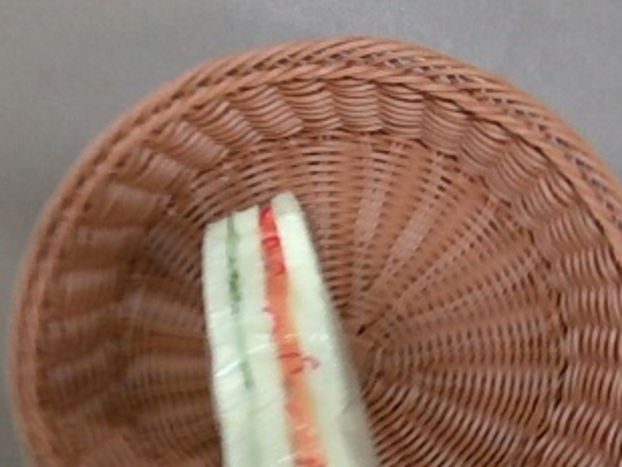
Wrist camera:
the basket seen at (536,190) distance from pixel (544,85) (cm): 5.8
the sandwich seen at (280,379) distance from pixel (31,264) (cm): 12.4
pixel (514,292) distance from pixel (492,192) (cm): 4.9
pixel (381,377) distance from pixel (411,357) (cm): 1.8
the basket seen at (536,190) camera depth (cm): 34.5
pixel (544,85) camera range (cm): 37.0
